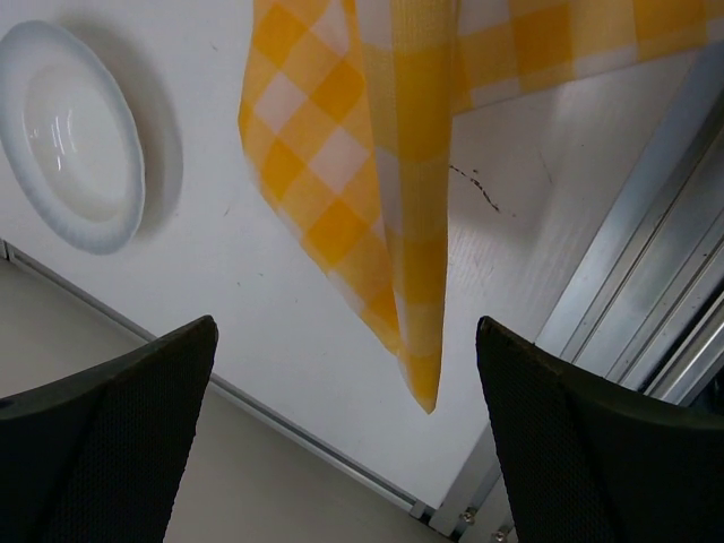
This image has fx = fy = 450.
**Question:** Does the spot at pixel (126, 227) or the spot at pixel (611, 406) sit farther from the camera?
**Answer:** The spot at pixel (126, 227)

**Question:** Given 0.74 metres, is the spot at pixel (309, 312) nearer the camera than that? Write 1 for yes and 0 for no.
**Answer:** 1

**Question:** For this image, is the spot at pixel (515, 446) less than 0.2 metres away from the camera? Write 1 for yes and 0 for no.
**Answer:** 1

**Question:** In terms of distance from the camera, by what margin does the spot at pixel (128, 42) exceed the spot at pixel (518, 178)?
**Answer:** 0.080 metres

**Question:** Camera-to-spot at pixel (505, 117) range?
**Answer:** 0.237 metres

